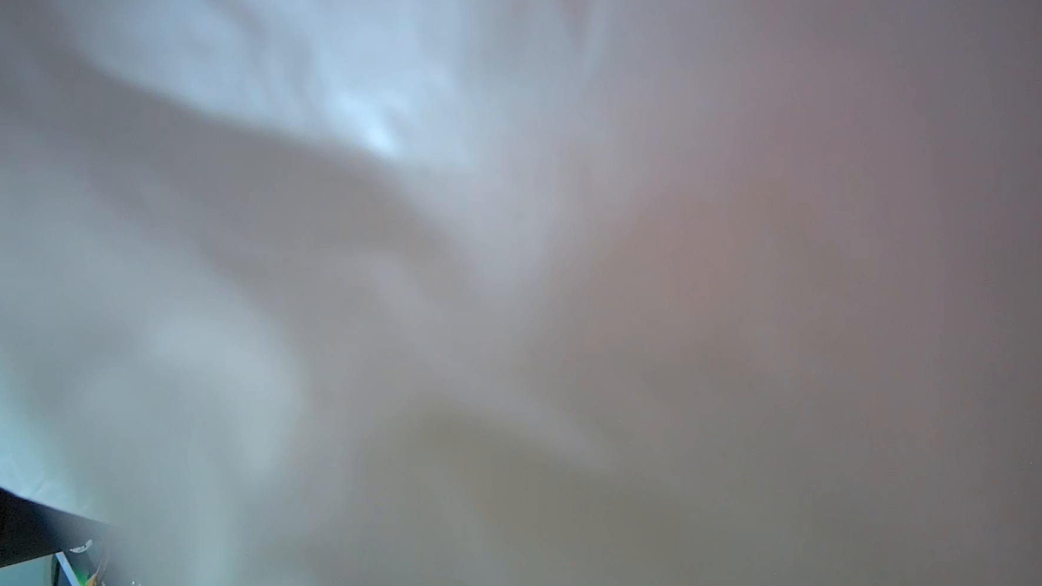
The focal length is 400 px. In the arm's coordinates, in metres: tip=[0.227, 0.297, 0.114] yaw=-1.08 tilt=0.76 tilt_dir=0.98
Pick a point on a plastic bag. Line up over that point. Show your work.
Plastic bag: pixel (649, 399)
Where the gripper would land: (591, 480)
Gap right in the image ≈ 0.027 m
Gap up in the image ≈ 0.036 m
Image right, in the arm's axes = (cos(yaw), sin(yaw)) = (cos(-1.08), sin(-1.08)) = (0.471, -0.882)
Image up, in the arm's axes = (-sin(yaw), cos(yaw)) = (0.882, 0.471)
Move = gap right * image right + gap up * image up = 0.027 * (0.471, -0.882) + 0.036 * (0.882, 0.471) = (0.044, -0.007) m
New position = tip + move = (0.227, 0.297) + (0.044, -0.007) = (0.271, 0.290) m
Length of the move = sqrt(0.044^2 + (-0.007)^2) = 0.045 m
Lined up before moving (within 0.02 m)? 0.045 >= 0.02, so no
